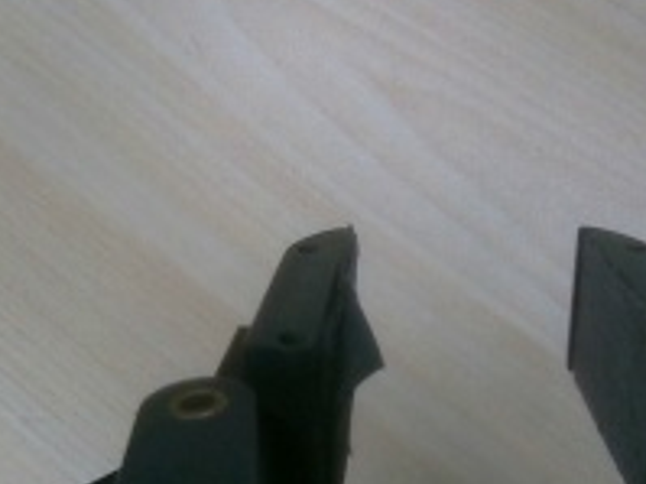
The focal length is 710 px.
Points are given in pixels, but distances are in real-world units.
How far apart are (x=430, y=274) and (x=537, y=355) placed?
0.095 ft

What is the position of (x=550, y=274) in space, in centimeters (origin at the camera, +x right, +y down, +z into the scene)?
(5.0, 0.7, 15.0)

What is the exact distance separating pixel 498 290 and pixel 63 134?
11.3cm

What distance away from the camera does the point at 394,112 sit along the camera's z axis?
0.163 m

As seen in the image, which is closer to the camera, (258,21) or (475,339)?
(475,339)

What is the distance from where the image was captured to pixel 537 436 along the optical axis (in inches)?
5.73

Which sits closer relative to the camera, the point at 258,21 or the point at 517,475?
the point at 517,475

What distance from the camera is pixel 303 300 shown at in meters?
0.085

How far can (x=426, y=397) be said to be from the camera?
152mm

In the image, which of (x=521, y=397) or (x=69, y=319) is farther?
(x=69, y=319)

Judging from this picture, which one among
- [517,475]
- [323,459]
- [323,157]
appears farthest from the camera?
[323,157]

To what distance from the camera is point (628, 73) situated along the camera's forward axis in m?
0.152

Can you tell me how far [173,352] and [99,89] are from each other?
0.069 metres

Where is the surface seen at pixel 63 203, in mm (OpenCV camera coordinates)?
(-63, -10, 180)

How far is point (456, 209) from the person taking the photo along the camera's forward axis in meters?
0.156

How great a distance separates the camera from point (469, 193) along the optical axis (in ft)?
0.513

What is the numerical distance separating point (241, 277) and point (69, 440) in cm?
5.5

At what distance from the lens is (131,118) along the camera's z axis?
17.9 centimetres

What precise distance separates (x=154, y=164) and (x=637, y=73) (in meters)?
0.115

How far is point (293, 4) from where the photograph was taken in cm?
17.3

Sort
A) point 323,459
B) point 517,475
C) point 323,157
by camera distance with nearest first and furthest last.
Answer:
1. point 323,459
2. point 517,475
3. point 323,157

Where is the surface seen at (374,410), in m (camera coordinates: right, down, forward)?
(0.012, 0.037, 0.154)
